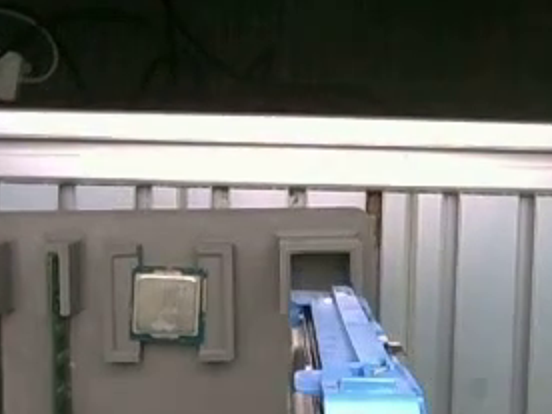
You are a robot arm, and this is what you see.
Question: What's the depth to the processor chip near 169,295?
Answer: Depth: 0.391 m.

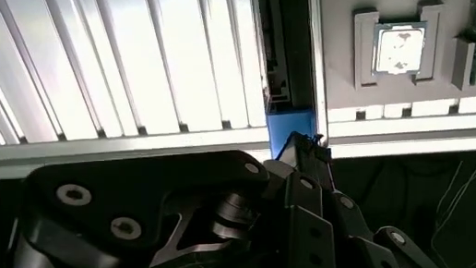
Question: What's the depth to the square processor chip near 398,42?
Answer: Depth: 0.267 m.

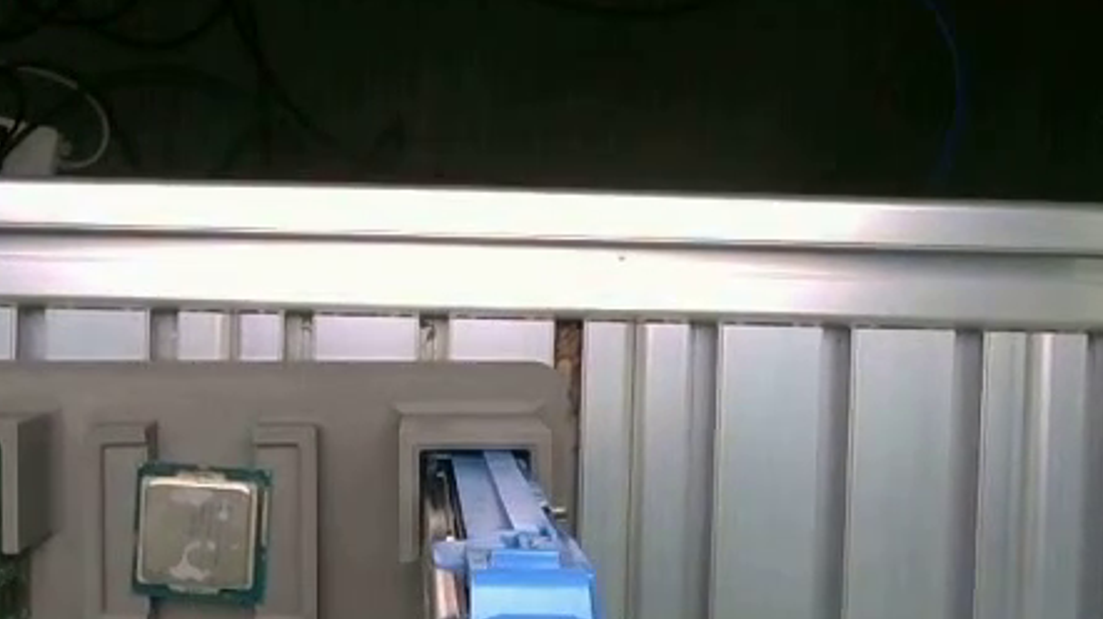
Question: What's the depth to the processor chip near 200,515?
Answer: Depth: 0.271 m.

